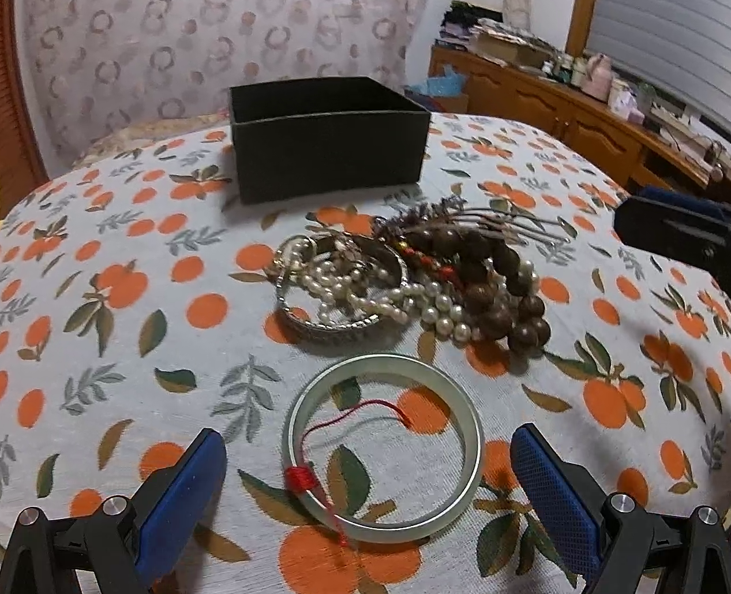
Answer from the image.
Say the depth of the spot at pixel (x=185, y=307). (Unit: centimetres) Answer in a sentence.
The spot at pixel (x=185, y=307) lies at roughly 15.7 centimetres from the camera.
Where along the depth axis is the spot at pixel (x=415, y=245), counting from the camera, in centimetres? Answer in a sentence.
The estimated depth of the spot at pixel (x=415, y=245) from the camera is 17.2 centimetres.
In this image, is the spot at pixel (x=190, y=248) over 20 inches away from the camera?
Nope
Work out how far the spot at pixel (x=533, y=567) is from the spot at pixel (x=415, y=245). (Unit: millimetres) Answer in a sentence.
Going straight from the spot at pixel (x=533, y=567) to the spot at pixel (x=415, y=245) covers 150 millimetres.
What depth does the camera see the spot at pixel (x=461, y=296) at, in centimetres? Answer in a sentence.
From the lens, the spot at pixel (x=461, y=296) is about 15.6 centimetres away.
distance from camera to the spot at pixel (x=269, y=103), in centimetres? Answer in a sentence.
The spot at pixel (x=269, y=103) has a depth from the camera of 27.6 centimetres.
